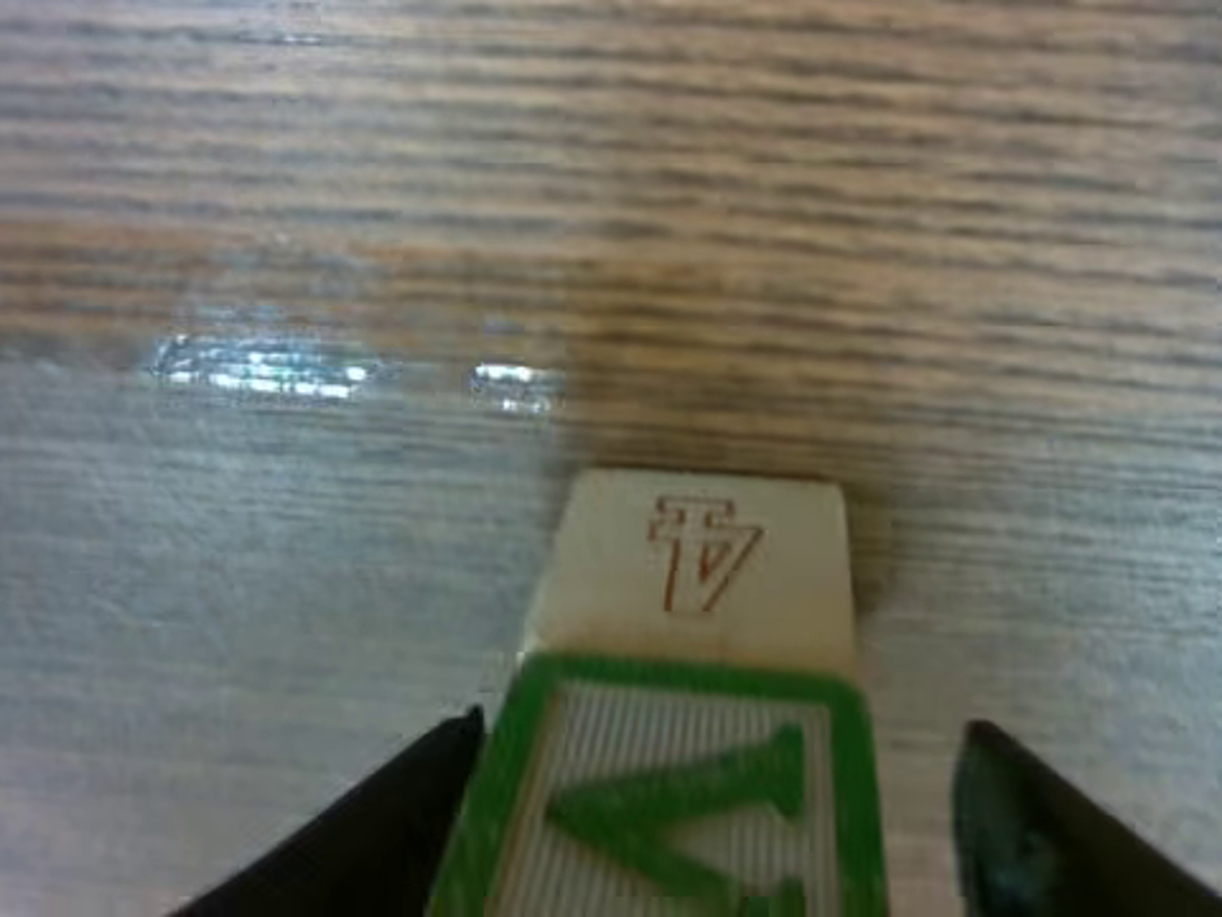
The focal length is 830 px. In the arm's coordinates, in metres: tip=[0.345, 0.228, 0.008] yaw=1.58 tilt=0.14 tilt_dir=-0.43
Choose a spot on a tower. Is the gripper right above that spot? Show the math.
Tower: at (696, 574)
Going straight down, the gripper lands at: (728, 637)
Error right in the picture ≈ -0.003 m
Error up in the picture ≈ 0.026 m
Picture right, in the arm's axes = (cos(yaw), sin(yaw)) = (cos(1.58), sin(1.58)) = (-0.009, 1.000)
Picture up, in the arm's axes = (-sin(yaw), cos(yaw)) = (-1.000, -0.009)
Move = error right * picture right + error up * picture up = -0.003 * (-0.009, 1.000) + 0.026 * (-1.000, -0.009) = (-0.026, -0.003) m
New position = tip + move = (0.345, 0.228) + (-0.026, -0.003) = (0.319, 0.225) m
Distance to move = sqrt((-0.026)^2 + (-0.003)^2) = 0.026 m
Lined up (within 0.02 m)? 0.026 >= 0.02, so no
